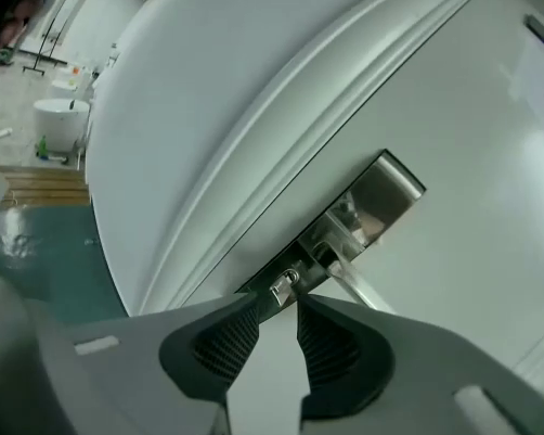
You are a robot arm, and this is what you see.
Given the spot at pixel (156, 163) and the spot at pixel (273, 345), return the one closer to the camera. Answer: The spot at pixel (273, 345) is the nearer one.
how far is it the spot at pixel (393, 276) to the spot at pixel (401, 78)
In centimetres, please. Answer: Just about 26.6 centimeters.
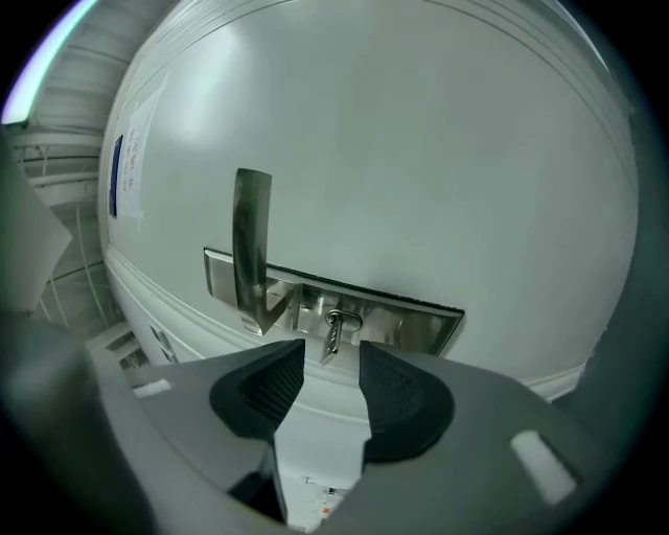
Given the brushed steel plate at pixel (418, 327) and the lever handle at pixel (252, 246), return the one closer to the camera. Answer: The lever handle is the nearer one.
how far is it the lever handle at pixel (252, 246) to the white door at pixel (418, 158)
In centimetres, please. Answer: Just about 15.7 centimeters.
